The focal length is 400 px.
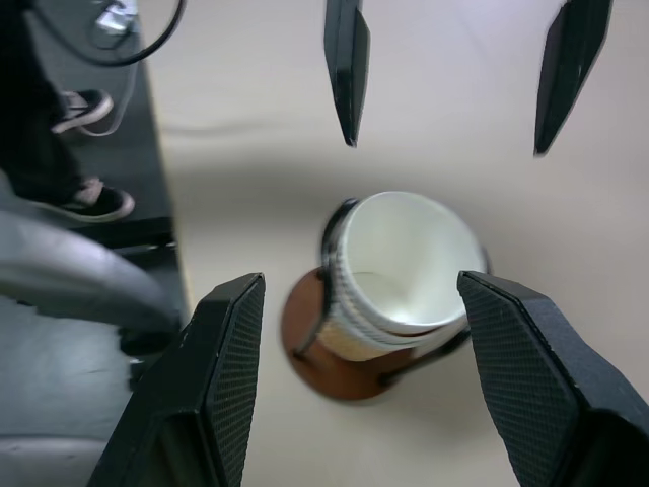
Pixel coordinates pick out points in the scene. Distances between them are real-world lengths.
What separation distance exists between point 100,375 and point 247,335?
1015mm

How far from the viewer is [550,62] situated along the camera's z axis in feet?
0.481

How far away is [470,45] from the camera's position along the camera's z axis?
1.657 feet

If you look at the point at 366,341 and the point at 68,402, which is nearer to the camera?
the point at 366,341

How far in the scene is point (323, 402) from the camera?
0.285 m

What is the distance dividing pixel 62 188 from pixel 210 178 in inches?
32.70

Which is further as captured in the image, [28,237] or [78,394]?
[78,394]

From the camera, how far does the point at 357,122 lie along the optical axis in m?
0.165

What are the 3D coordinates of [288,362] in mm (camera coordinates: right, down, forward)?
(-22, 88, 293)

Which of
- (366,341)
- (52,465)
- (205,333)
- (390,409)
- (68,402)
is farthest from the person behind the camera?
(68,402)

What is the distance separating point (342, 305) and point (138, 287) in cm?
40.8

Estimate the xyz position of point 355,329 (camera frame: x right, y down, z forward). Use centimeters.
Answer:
(1.9, 4.4, 20.6)

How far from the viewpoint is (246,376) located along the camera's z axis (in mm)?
78

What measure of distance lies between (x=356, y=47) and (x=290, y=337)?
20.5 cm

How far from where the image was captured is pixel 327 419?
0.280 meters

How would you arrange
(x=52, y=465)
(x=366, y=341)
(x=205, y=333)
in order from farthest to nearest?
(x=52, y=465), (x=366, y=341), (x=205, y=333)

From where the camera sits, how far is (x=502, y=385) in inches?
3.11

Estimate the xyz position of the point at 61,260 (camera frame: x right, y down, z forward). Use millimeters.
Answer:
(-276, 18, 425)

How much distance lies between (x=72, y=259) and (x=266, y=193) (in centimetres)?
24.7

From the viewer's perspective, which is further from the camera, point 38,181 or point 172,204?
point 38,181

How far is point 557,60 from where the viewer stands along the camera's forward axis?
5.58 inches

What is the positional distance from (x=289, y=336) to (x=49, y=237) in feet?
1.008

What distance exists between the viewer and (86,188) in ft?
3.339
